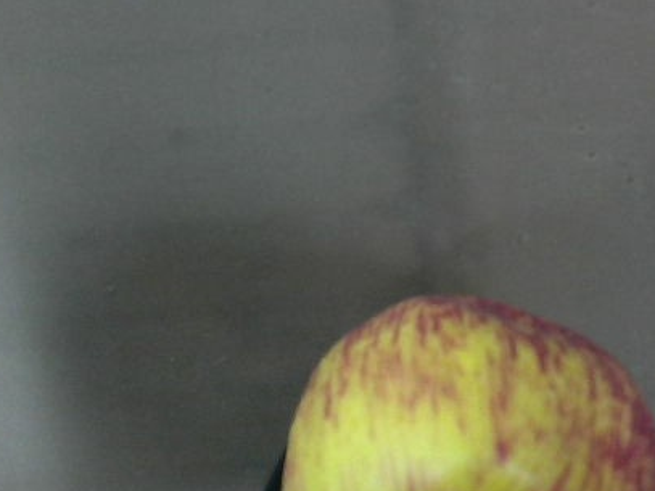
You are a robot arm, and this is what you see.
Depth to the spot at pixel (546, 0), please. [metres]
0.148 m
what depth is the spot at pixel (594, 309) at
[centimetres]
16.2 cm
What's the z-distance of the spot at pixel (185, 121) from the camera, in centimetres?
16.4 cm
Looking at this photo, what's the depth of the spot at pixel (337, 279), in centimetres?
16.8 cm
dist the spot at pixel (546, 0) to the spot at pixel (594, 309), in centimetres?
6.7 cm
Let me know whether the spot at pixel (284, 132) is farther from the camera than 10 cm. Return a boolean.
True
